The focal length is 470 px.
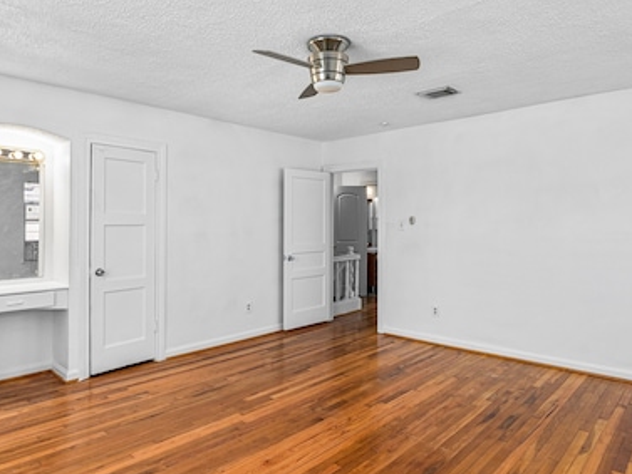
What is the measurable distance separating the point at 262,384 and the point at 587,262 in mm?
3135

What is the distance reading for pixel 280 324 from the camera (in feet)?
19.8

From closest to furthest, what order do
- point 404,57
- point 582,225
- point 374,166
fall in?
1. point 404,57
2. point 582,225
3. point 374,166

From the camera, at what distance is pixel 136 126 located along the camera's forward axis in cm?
447

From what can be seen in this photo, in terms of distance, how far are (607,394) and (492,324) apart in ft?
4.21

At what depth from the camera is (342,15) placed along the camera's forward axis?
8.34 ft

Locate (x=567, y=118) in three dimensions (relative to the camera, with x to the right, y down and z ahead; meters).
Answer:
(2.34, -1.12, 4.36)

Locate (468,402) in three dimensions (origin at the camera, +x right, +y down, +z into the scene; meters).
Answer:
(1.16, 1.26, 3.62)

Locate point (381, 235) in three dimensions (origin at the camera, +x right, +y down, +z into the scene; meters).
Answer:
(0.81, -0.03, 5.79)

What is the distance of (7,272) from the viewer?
418cm

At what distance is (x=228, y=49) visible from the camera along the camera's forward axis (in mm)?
3053

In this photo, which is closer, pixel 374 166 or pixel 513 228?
pixel 513 228

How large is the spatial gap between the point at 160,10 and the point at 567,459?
3.43 m

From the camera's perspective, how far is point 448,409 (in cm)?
348

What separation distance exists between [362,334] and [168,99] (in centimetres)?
351

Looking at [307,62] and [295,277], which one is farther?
[295,277]

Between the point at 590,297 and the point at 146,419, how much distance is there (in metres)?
3.90

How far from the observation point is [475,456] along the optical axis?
9.15 ft

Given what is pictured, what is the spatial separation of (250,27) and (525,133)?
10.3 feet

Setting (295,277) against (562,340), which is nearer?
(562,340)

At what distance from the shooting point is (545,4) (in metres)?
2.45

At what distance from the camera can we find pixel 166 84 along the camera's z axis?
3856mm

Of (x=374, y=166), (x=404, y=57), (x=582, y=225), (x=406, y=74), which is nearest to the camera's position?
(x=404, y=57)
